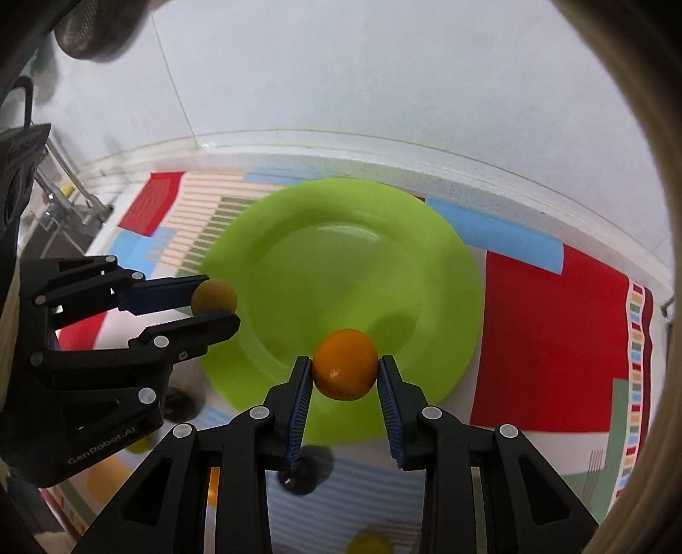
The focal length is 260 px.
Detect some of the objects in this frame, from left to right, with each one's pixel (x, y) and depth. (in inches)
dark round fruit: [301, 479], 4.8 in
green plate: [305, 262], 8.2 in

